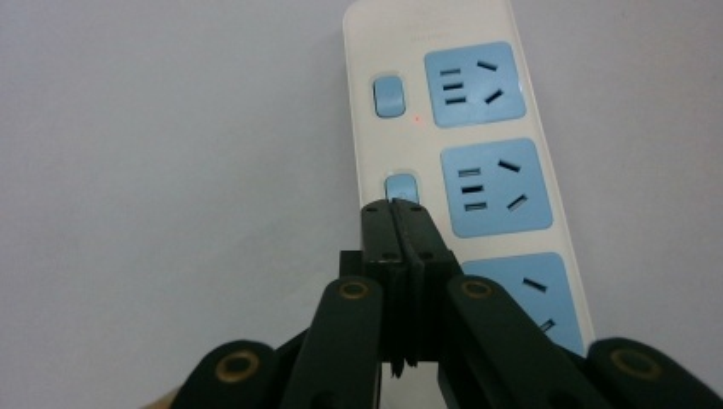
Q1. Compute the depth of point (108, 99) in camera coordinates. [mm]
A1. Approximately 198mm.

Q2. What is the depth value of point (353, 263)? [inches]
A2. Approximately 3.5in.

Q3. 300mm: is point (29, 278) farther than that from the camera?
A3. No.

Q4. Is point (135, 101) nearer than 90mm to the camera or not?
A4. No.

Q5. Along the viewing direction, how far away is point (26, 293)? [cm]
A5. Approximately 17.3cm.

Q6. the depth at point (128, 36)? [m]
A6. Approximately 0.209m.

